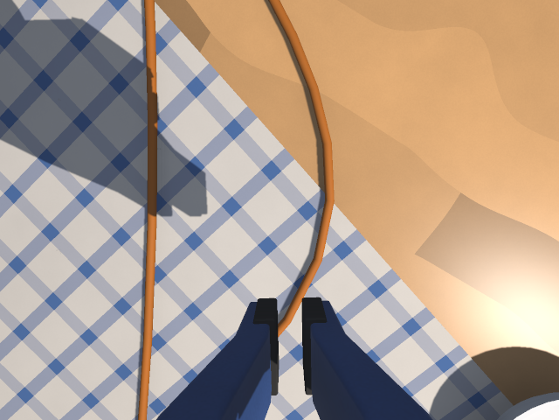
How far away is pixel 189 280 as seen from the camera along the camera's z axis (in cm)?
22.6

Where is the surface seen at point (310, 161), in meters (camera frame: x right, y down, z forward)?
(0.018, -0.028, 0.212)

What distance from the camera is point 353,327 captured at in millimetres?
225

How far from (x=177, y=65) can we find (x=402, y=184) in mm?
145

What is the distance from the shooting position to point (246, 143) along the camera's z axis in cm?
21.2

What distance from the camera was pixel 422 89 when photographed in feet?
0.67

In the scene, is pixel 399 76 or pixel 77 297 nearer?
pixel 399 76

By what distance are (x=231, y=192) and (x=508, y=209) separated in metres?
0.16

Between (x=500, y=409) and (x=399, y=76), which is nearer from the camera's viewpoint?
(x=399, y=76)

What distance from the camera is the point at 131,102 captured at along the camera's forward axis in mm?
212

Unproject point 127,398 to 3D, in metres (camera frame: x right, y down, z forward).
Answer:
(-0.100, 0.124, 0.240)

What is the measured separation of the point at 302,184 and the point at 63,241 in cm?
15.3

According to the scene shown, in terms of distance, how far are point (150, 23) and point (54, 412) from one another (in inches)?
10.05

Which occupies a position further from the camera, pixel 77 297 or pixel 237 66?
pixel 77 297

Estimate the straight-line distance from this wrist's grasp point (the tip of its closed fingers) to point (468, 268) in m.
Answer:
0.14

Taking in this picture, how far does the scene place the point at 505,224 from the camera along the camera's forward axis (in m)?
0.21

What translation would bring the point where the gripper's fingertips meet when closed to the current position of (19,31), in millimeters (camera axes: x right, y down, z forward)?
(-153, -147, 73)

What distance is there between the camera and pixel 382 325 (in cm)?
22.3

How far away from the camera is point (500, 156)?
0.675ft

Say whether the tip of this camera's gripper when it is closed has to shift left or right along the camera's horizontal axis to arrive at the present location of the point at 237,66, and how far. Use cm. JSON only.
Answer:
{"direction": "left", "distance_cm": 2.8}

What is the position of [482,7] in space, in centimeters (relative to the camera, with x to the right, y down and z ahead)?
(10.9, -10.8, 19.5)

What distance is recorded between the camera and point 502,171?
0.21 m

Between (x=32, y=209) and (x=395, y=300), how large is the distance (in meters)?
0.23

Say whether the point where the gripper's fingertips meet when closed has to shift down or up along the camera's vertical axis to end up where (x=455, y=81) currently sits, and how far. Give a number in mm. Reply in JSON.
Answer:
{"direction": "up", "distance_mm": 116}
